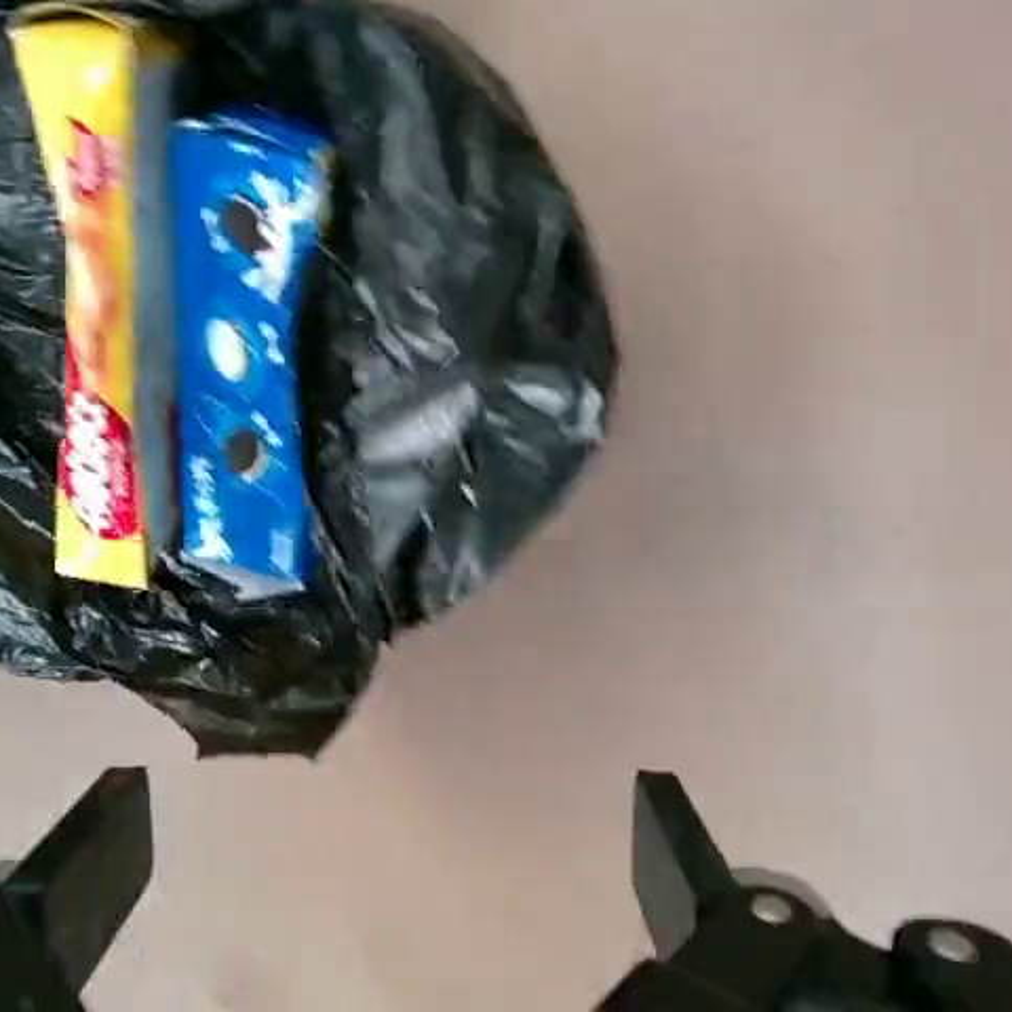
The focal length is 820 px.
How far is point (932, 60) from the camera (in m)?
0.26
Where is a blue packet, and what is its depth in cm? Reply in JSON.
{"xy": [247, 169], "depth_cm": 26.6}
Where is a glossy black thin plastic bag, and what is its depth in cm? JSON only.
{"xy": [458, 367], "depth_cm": 23.5}
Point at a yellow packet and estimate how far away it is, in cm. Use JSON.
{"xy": [95, 68], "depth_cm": 23.7}
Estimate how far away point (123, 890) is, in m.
0.13
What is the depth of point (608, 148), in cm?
29.2
